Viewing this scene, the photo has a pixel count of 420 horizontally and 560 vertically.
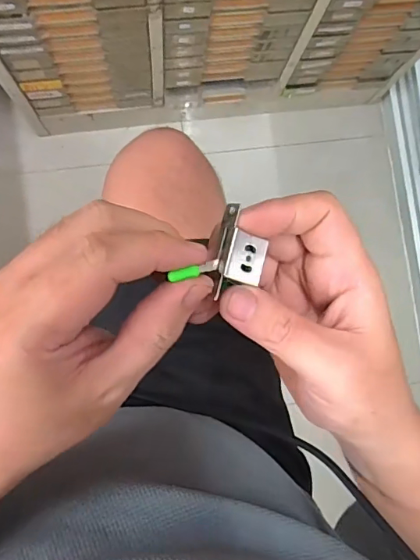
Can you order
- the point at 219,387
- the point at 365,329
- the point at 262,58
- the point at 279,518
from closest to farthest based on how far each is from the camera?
the point at 365,329 → the point at 279,518 → the point at 219,387 → the point at 262,58

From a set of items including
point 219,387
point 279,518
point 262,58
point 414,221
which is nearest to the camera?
point 279,518

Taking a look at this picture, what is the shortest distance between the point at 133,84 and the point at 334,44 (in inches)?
14.66

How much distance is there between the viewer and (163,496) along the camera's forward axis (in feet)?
1.03

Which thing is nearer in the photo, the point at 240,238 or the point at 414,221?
the point at 240,238

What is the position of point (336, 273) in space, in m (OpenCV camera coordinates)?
(0.065, -0.003, 0.241)

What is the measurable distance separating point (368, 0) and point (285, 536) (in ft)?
2.42

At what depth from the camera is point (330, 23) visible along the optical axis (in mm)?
756

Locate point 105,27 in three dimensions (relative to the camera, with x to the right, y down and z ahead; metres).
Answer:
(-0.155, -0.372, 0.697)

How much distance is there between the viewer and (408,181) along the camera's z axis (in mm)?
1081

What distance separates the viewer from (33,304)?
18.5 centimetres

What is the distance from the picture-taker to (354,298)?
9.43 inches

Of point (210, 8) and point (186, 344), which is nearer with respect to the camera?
point (186, 344)

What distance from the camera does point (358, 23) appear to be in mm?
761

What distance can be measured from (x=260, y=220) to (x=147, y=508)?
0.20 meters

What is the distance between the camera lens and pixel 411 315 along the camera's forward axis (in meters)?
1.11

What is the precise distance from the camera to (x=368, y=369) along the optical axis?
234 mm

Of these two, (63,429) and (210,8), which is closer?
(63,429)

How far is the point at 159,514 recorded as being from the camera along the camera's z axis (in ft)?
1.00

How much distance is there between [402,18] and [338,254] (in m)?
0.73

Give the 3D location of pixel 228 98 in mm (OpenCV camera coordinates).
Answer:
(38, -373, 966)

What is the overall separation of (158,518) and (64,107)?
84.0 centimetres

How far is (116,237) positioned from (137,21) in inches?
24.47
